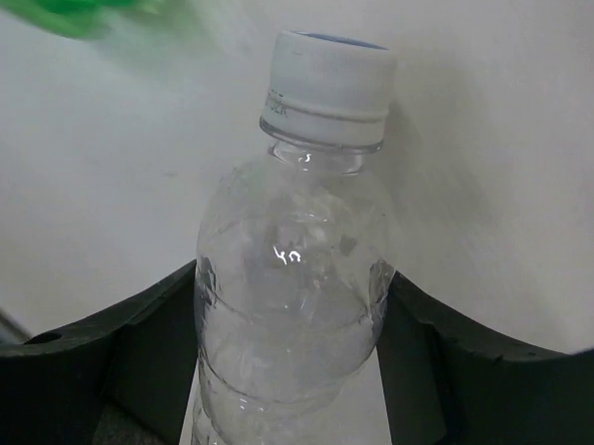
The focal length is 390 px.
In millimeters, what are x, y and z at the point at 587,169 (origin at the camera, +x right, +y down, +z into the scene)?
(116, -21, 152)

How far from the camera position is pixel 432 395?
74 mm

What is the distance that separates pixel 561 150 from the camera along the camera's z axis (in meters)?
0.150

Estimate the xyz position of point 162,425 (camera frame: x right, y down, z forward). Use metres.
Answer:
(-0.034, 0.051, 0.099)

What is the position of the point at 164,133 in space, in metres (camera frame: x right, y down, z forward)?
(-0.055, -0.037, 0.162)

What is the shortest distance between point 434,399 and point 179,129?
13.6 centimetres

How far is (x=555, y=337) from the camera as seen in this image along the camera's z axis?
191 millimetres

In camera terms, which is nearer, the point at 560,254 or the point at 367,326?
the point at 367,326

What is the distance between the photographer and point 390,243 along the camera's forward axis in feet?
0.576

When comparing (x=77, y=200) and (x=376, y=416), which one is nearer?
(x=77, y=200)

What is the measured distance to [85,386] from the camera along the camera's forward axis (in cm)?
6.5

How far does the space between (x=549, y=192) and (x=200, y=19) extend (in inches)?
6.04

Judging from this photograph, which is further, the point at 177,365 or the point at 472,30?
the point at 472,30

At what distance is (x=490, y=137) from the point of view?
15.0 cm

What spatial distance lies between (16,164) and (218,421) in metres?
0.142

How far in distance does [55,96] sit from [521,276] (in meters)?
0.217

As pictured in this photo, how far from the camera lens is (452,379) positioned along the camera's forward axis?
6.4cm

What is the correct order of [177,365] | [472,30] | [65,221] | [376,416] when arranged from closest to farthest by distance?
[177,365] < [472,30] < [65,221] < [376,416]

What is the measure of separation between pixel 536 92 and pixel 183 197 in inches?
5.83

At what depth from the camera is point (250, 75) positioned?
149mm

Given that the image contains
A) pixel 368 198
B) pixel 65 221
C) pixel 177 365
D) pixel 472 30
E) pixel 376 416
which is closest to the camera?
pixel 177 365

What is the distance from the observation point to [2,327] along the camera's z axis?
0.220 metres

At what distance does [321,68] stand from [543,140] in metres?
0.099
